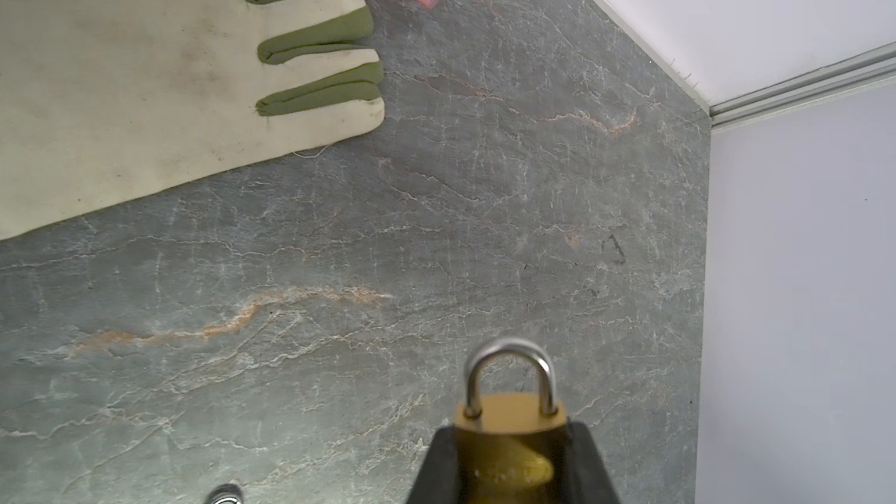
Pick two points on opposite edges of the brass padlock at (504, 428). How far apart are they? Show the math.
Actual size ≈ 2.4 cm
Edges: (456, 428), (566, 428)
Size in the image = 566 − 456 = 110 px
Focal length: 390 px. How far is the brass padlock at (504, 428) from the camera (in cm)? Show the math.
Distance from the camera = focal length × actual size ÷ size in the image = 390 × 2.4 ÷ 110 = 8.5 cm
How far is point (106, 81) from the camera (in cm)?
22.0
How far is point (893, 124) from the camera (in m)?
0.54
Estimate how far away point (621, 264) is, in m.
0.50
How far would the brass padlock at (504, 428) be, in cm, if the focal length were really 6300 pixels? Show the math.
Distance from the camera = focal length × actual size ÷ size in the image = 6300 × 2.4 ÷ 110 = 137.5 cm
